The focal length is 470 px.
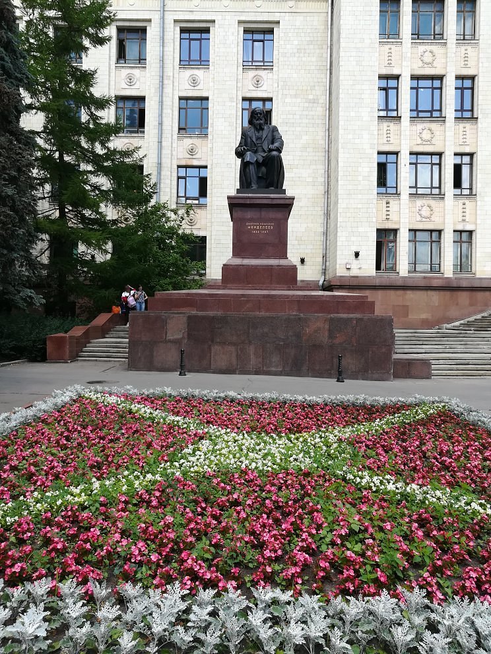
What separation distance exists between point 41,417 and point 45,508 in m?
3.06

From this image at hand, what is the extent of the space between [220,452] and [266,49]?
1133 inches

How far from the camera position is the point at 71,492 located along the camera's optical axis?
373cm

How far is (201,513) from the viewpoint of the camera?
3549mm

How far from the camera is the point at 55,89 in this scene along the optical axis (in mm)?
18609

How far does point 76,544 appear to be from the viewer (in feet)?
9.46

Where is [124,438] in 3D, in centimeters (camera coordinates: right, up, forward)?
(-142, -130, 549)

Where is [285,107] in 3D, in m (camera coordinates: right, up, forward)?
(2.30, 12.70, 27.02)

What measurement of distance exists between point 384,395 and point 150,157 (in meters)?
22.9

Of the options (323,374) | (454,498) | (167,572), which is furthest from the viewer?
(323,374)

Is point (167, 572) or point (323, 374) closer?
point (167, 572)

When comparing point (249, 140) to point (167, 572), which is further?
point (249, 140)

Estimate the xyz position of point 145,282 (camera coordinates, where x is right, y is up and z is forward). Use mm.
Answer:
(-4428, 1973, 20734)

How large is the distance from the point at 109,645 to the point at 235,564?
0.93 metres

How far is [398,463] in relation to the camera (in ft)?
15.6

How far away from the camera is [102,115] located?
2753 cm

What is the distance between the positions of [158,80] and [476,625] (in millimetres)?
30474

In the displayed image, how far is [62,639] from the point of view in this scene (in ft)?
6.98

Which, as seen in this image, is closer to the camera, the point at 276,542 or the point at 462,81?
the point at 276,542

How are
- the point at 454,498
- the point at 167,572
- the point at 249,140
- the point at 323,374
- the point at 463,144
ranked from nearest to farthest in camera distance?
the point at 167,572, the point at 454,498, the point at 323,374, the point at 249,140, the point at 463,144

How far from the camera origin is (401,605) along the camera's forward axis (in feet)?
7.86

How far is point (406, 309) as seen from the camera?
964 inches

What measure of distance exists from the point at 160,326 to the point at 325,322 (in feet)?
13.6
